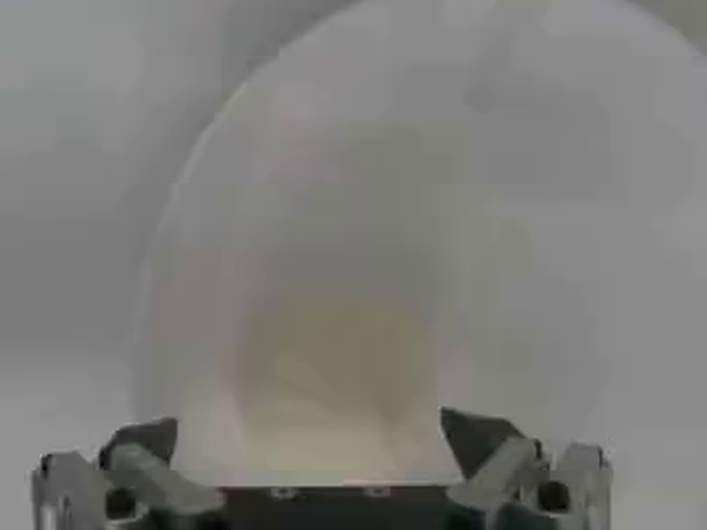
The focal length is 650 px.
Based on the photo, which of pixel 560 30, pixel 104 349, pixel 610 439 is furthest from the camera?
pixel 610 439

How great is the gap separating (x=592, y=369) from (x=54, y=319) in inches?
9.16

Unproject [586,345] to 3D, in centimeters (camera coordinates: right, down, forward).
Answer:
(10.3, 3.6, 30.4)

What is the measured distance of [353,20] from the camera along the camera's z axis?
0.802 feet

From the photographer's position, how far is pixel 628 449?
0.311m

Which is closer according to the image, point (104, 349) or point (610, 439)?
point (104, 349)

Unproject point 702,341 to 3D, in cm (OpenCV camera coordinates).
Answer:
(16.1, 3.6, 32.0)

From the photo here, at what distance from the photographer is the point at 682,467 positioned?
321mm

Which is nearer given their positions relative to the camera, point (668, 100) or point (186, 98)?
point (186, 98)

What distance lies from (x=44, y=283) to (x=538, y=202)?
20.8cm

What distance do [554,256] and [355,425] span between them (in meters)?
0.115

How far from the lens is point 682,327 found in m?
0.317

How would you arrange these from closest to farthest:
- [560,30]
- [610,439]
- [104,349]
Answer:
[104,349] < [560,30] < [610,439]

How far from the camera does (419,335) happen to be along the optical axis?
27.8 centimetres

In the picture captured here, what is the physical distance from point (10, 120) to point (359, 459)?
0.629 feet

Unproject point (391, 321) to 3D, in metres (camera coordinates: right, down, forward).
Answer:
(0.015, 0.024, 0.274)

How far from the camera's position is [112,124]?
24.4 cm

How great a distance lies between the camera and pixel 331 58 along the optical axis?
245mm

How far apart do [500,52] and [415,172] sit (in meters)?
0.059

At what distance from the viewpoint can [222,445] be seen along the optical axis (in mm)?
250

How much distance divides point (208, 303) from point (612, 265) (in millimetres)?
183

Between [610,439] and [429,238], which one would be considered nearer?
[429,238]

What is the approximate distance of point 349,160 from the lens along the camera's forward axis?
0.857 ft
